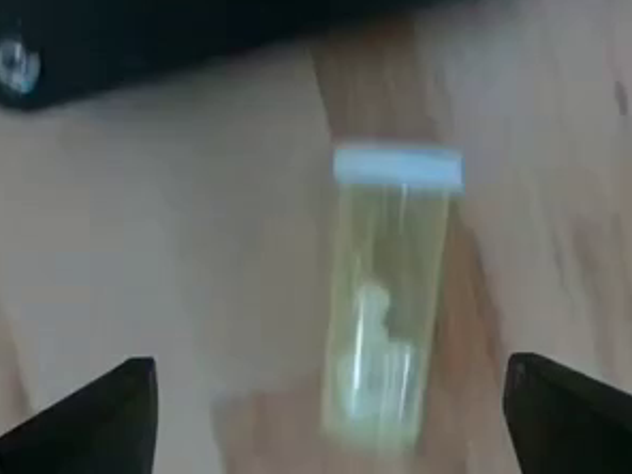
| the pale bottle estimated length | 7 cm. |
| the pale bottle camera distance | 16 cm. |
